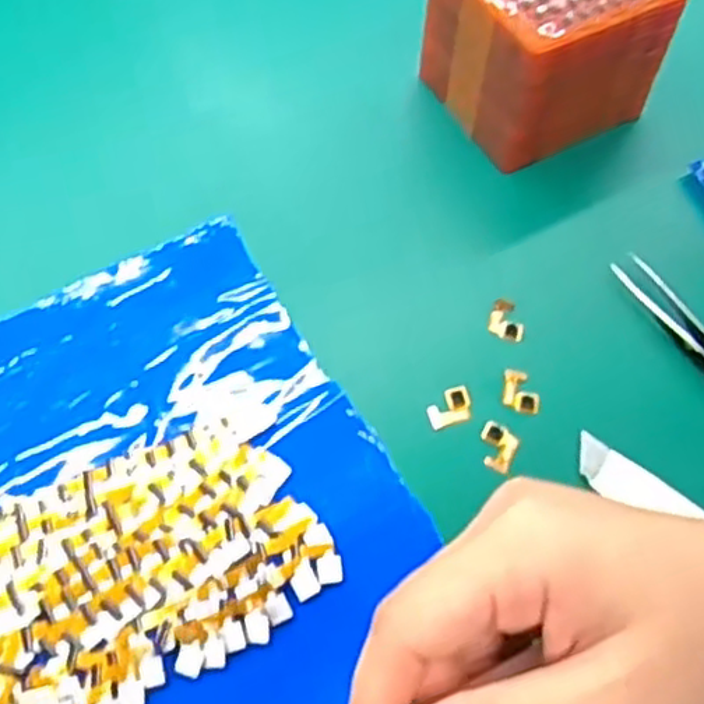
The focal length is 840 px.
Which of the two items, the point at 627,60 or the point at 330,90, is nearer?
the point at 627,60

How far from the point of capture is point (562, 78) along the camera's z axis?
0.360m

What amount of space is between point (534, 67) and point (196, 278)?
0.173 metres

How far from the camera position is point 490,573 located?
0.656 feet

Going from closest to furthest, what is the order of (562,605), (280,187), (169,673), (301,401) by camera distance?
(562,605) < (169,673) < (301,401) < (280,187)

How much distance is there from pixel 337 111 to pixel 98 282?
0.151 m

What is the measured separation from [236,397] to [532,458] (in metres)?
0.121

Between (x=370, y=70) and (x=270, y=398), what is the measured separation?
0.651 feet

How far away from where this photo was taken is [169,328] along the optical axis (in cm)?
36.5

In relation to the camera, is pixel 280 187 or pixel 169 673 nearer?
pixel 169 673

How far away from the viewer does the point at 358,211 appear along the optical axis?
40.5cm

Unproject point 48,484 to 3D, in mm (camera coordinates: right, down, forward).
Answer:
(-116, 50, 331)

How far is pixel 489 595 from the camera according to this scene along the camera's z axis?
200 millimetres

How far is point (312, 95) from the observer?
437mm

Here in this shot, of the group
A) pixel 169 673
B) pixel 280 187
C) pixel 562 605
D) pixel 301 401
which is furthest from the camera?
pixel 280 187

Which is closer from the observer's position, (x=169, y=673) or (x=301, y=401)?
(x=169, y=673)

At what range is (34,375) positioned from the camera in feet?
1.177

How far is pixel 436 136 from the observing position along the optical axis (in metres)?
0.423

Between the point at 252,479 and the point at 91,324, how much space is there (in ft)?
0.342

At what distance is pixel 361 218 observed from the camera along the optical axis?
0.403 meters

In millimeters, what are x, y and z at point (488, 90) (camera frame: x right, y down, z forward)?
(63, -121, 382)

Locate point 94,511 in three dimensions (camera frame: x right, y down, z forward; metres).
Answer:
(-0.096, 0.060, 0.324)

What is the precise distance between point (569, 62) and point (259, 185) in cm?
15.9
